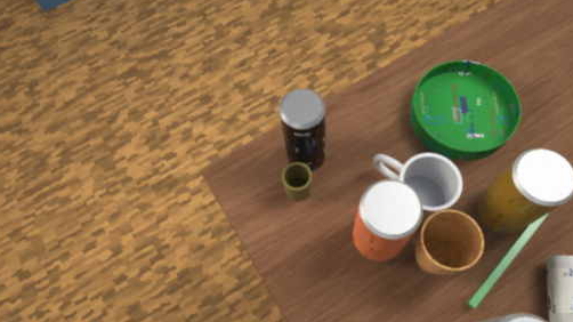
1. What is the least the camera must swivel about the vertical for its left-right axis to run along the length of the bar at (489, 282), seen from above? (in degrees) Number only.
46
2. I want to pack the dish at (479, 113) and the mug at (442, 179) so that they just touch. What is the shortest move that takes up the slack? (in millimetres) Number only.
35
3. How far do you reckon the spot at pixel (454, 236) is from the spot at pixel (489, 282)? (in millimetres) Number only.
71
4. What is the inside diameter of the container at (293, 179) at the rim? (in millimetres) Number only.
32
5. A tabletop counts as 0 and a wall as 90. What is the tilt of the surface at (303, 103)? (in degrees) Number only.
0
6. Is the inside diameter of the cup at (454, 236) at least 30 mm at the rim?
Yes.
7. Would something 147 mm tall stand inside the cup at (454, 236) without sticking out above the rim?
No.
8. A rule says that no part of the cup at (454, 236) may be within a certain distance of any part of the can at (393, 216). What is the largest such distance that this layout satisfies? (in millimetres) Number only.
6
